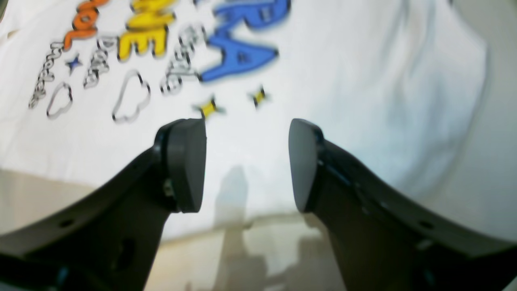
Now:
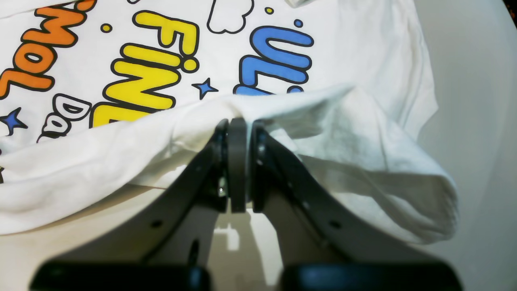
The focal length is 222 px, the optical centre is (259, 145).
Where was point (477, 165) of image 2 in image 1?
out of view
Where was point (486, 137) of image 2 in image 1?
out of view
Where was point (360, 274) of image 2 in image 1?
on the gripper
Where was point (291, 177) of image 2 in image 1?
on the gripper
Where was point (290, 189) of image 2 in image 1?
on the gripper
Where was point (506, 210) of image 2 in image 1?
out of view
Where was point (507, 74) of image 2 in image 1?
out of view
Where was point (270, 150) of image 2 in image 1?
on the gripper
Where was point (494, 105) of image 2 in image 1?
out of view
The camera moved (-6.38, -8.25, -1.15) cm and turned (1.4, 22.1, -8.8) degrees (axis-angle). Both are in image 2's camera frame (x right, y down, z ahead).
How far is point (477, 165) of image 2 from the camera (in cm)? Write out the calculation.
Same point in image 1: out of view, so can't triangulate
Estimated depth ≈ 23.7 cm
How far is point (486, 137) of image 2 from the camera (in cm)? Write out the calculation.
Same point in image 1: out of view, so can't triangulate
Estimated depth ≈ 24.7 cm
